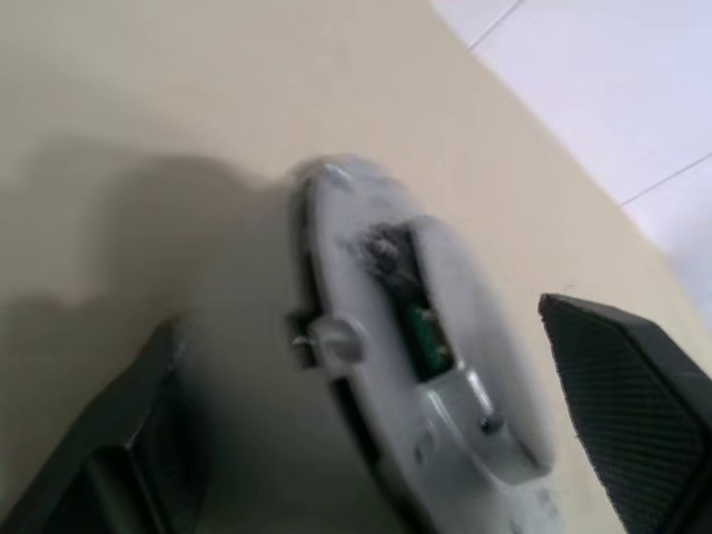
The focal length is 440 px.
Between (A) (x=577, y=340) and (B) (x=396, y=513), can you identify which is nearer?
(B) (x=396, y=513)

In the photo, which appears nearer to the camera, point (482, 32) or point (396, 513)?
point (396, 513)

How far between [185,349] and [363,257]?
0.116ft

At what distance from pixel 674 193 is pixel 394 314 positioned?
2.587ft

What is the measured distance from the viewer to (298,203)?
7.9cm

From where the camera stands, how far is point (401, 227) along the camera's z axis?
9.6cm

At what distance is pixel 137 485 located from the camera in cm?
6.1

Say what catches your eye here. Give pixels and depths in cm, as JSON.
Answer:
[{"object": "lid", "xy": [438, 368], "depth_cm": 7.9}, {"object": "motor housing", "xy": [401, 335], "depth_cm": 7.8}]

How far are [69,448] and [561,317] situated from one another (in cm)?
9.3

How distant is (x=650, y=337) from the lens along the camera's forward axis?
7.2 centimetres

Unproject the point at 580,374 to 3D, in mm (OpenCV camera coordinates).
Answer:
(46, 21, 88)

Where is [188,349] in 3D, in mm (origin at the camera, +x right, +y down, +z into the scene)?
(-29, 14, 78)

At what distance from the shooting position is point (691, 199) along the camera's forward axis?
0.685m

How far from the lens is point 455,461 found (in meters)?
0.074

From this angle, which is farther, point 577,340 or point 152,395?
point 577,340

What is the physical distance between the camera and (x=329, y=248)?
72mm

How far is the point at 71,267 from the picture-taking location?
9.1cm

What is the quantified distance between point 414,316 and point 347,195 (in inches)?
1.11
